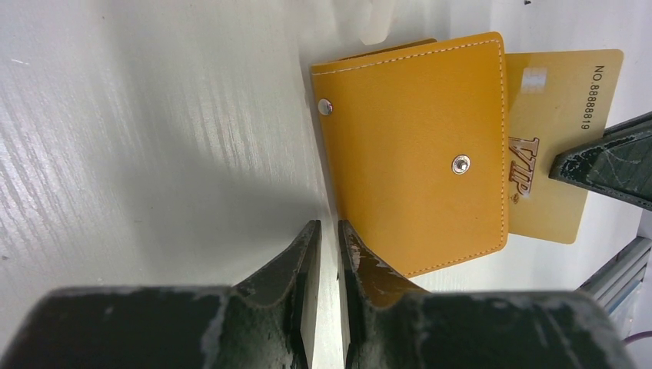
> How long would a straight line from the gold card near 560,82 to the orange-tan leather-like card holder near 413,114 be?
0.061m or so.
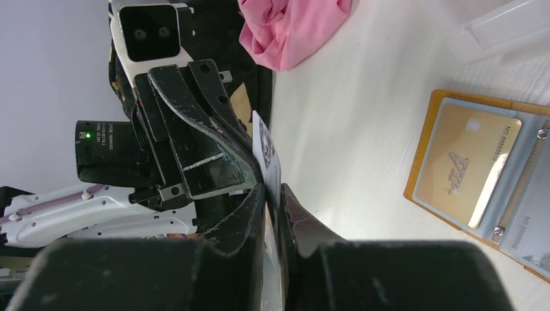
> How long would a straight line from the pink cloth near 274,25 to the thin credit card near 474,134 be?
0.336m or so.
